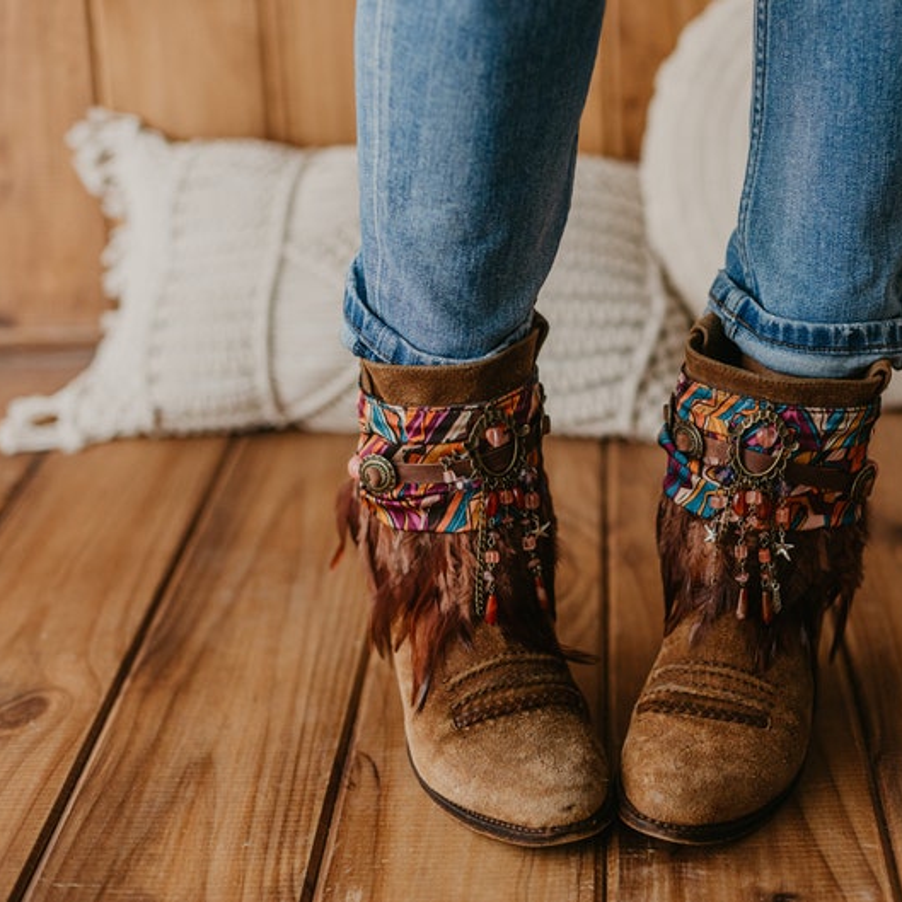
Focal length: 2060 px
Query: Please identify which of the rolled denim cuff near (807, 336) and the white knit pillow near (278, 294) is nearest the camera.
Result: the rolled denim cuff
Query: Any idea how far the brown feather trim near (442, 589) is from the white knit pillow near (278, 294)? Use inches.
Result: 21.0 in
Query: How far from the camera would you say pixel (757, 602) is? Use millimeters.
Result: 1242 mm
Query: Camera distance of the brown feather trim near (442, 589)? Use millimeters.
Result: 1210 mm
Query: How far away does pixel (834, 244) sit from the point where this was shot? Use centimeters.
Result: 116.3 cm
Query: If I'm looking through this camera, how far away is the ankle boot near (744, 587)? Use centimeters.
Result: 123.5 cm
